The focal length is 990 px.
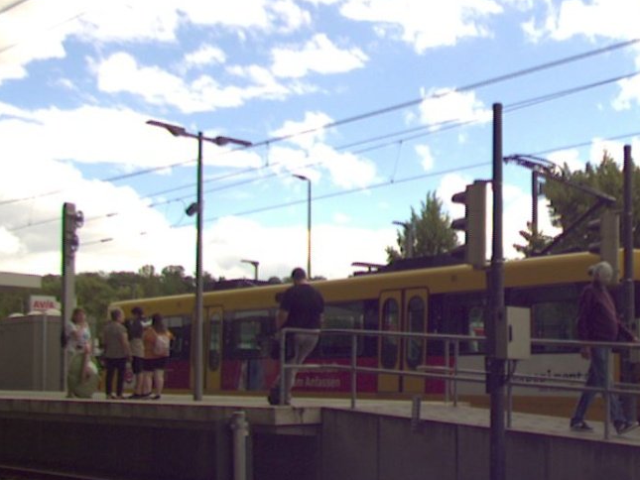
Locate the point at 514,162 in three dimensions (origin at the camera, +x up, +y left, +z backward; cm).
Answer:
(142, -367, -1853)

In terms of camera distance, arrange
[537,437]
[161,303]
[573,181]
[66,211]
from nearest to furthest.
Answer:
[537,437], [161,303], [66,211], [573,181]

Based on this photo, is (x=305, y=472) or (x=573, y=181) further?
(x=573, y=181)

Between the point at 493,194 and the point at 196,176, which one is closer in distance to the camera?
the point at 493,194

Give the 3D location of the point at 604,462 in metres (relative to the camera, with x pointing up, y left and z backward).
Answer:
(-1.97, -2.61, -8.69)

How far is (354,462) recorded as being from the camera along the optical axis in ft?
37.0

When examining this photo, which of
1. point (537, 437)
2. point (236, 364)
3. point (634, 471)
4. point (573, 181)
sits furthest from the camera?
point (573, 181)

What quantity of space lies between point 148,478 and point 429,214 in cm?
3139

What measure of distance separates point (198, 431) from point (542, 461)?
4.91m

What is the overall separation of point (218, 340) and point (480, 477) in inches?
608

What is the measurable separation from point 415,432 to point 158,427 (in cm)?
417

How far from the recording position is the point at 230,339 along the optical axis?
2442 centimetres

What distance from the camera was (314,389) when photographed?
21567 millimetres

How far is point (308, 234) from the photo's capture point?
4400 centimetres

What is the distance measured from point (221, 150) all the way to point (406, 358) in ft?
18.6

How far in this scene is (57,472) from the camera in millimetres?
16228

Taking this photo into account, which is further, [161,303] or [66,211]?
[66,211]

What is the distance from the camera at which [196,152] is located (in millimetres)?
16274

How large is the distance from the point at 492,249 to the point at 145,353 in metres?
8.29

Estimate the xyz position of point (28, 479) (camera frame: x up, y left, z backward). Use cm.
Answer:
(-328, 404, -1434)

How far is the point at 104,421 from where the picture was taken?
14.4 metres

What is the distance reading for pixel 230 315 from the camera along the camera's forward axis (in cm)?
2437

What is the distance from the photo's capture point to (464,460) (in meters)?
9.98
